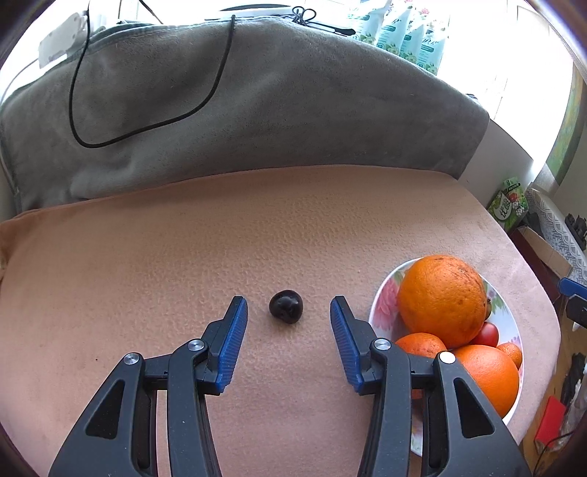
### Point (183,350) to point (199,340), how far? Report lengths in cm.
roughly 0.9 cm

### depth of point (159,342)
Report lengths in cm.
roughly 13.1 cm

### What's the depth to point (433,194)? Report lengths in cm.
roughly 31.1 cm

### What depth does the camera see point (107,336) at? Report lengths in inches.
roughly 4.8 in

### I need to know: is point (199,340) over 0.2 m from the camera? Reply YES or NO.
NO

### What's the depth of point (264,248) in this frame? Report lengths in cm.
roughly 19.9 cm

